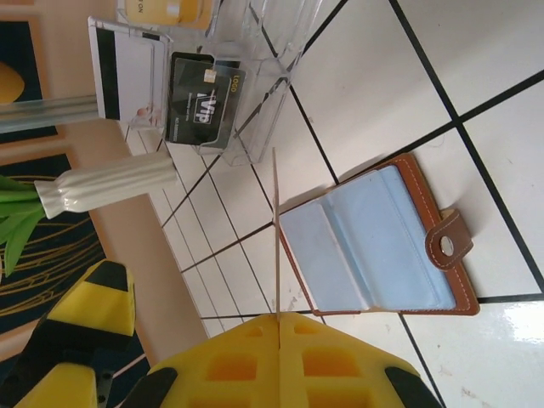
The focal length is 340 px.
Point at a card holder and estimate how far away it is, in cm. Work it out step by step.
Position in the image: (363, 244)
Opposite edges: (349, 180), (408, 312)
Span in pixels = √((408 - 349)² + (312 - 180)²) = 145 px
Physical span ≈ 9.9 cm
Distance from the camera = focal length × physical span / span in pixels = 340 × 9.9 / 145 = 23.2 cm
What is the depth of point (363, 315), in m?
0.284
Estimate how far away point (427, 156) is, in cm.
19.5
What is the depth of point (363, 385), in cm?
5.7
